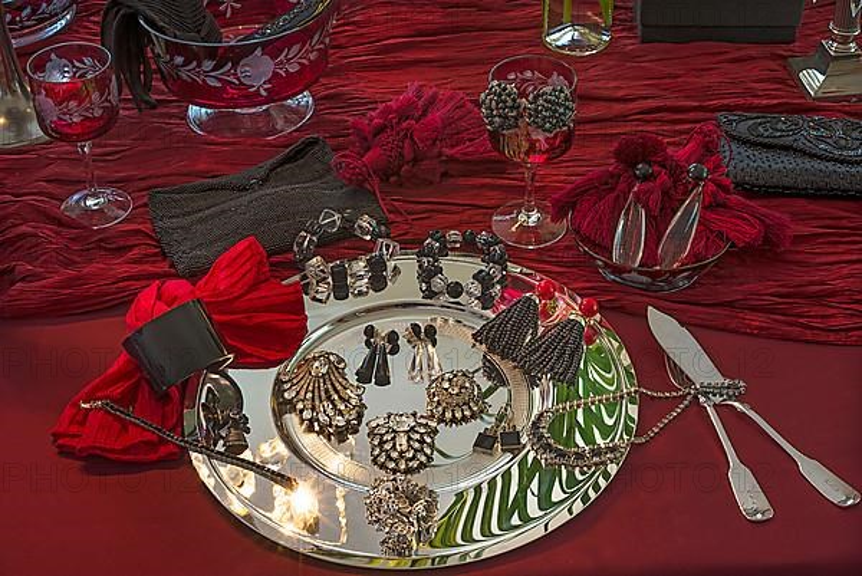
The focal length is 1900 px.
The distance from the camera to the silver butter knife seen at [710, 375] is 4.5 feet.
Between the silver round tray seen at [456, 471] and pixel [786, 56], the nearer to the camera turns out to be the silver round tray seen at [456, 471].
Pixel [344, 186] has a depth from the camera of 5.1 feet.
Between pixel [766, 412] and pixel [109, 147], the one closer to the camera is pixel [766, 412].
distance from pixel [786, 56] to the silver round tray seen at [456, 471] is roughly 2.0 feet
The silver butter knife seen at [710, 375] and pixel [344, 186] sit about 1.2 feet from each other.
